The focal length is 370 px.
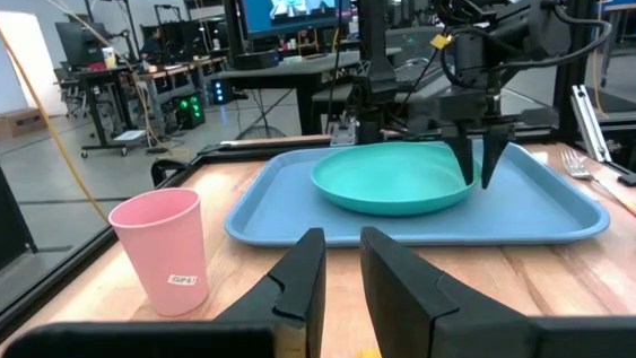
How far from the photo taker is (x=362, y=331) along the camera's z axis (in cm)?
32.1

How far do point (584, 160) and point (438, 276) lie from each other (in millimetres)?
693

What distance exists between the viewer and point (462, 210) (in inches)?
19.42

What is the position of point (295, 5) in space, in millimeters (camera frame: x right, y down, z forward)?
(-86, -655, 1366)

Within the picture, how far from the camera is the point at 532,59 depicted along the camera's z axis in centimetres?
41.9

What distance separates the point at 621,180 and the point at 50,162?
5.21m

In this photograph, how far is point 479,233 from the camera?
44.0 centimetres

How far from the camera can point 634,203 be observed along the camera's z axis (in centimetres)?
47.5

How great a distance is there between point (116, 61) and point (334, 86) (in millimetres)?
4054

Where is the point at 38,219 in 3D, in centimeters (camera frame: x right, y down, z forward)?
(-217.4, 31.7, 274.5)

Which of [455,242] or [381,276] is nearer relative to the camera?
[381,276]

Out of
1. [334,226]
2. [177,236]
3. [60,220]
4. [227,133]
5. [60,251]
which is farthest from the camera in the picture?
[227,133]

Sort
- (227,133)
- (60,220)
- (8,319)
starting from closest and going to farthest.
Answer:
(8,319) < (60,220) < (227,133)

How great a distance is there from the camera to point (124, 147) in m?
4.32

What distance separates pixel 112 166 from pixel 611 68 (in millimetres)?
6219

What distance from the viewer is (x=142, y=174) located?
3.46m

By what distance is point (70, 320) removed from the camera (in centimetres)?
36.6

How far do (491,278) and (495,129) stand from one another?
0.19 metres

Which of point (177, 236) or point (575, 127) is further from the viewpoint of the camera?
point (575, 127)

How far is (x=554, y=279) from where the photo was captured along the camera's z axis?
1.175 ft

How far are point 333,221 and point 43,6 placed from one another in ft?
18.77

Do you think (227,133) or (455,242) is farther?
(227,133)

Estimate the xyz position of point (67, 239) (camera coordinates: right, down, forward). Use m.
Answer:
(-1.707, 0.416, 2.409)
